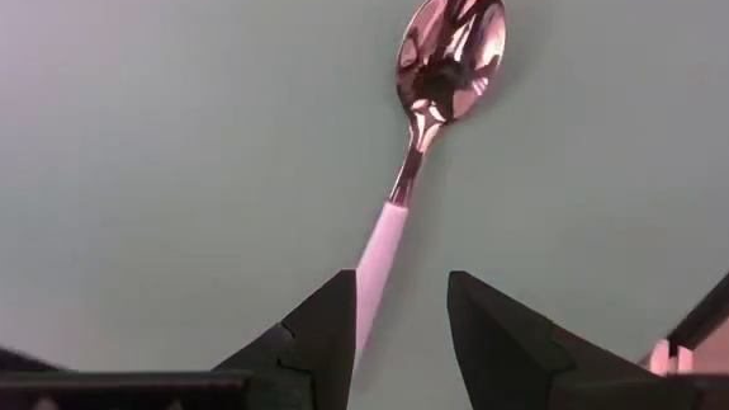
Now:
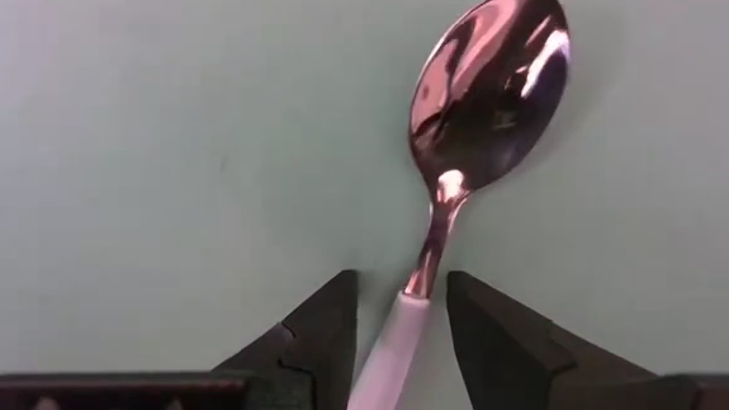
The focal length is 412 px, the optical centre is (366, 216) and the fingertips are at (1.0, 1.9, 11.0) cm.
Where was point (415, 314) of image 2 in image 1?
[397, 218]
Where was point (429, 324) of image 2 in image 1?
[409, 228]
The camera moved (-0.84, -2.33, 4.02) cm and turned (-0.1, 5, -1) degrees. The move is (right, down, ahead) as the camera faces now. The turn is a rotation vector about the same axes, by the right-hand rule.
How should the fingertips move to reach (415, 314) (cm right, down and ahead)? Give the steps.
Same point in image 1: (397, 218)
Lens distortion: small
Without the rotation = (397, 218) rotated by (0.1, -5, 1) degrees = (361, 218)
Shift in y = 218 - 314 = -96 px
Pixels from centre = 218 - 216 = 2 px
Depth = (focal length * move down - pixels from centre * move ahead) / shift = (412 * (-2.33) - 2 * 4.02) / (-96) = (-959.96 - 8.04) / (-96) = -968 / (-96) = 10.1 cm
Right of the camera = (x - centre x) * depth / focal length = (415 - 366) * 10.1 / 412 = 1.2 cm
Down from the camera = (y - centre y) * depth / focal length = (314 - 216) * 10.1 / 412 = 2.4 cm
From the fingertips = (right, down, depth) - fingertips = (1.2, 2.4, 10.1) - (1.0, 1.9, 11.0) = (0.2, 0.5, -0.9) cm
If I closed now, would that point be between the fingertips? yes
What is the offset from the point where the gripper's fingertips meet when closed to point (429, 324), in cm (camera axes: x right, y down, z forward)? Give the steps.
Same point in image 1: (409, 228)
Lens distortion: small
Without the rotation = (409, 228) rotated by (0.1, -5, 1) degrees = (373, 228)
Shift in y = 228 - 324 = -96 px
Pixels from centre = 228 - 216 = 12 px
Depth = (focal length * move down - pixels from centre * move ahead) / shift = (412 * (-2.33) - 12 * 4.02) / (-96) = (-959.96 - 48.24) / (-96) = -1008.2 / (-96) = 10.5 cm
Right of the camera = (x - centre x) * depth / focal length = (429 - 366) * 10.5 / 412 = 1.6 cm
Down from the camera = (y - centre y) * depth / focal length = (324 - 216) * 10.5 / 412 = 2.8 cm
From the fingertips = (right, down, depth) - fingertips = (1.6, 2.8, 10.5) - (1.0, 1.9, 11.0) = (0.6, 0.9, -0.5) cm
If I closed now, would that point be between the fingertips? yes
